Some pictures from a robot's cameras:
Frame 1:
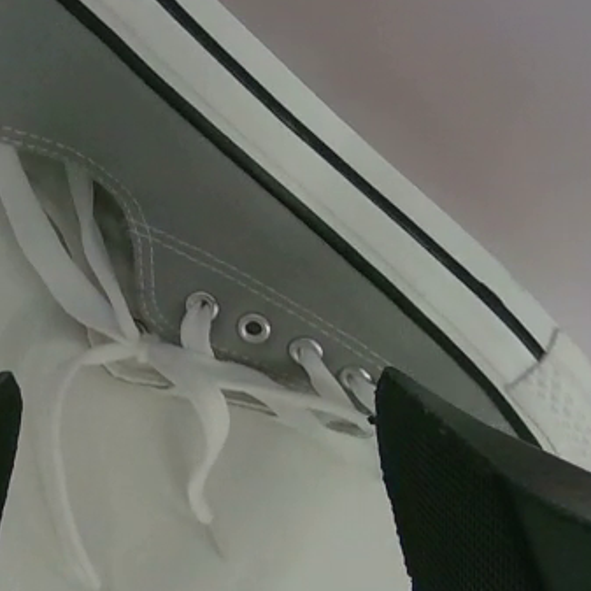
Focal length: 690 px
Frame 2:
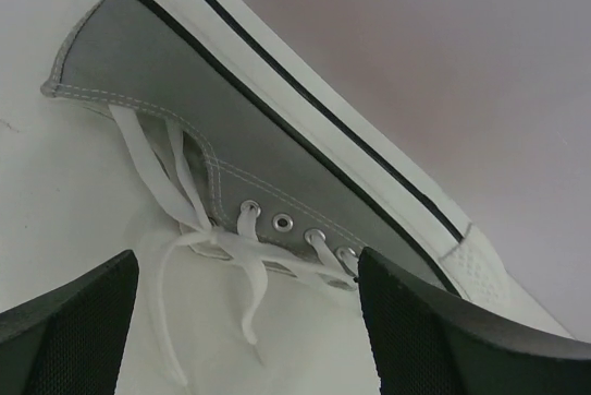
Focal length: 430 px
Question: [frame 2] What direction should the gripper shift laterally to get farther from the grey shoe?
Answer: right

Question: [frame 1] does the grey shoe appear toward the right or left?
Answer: left

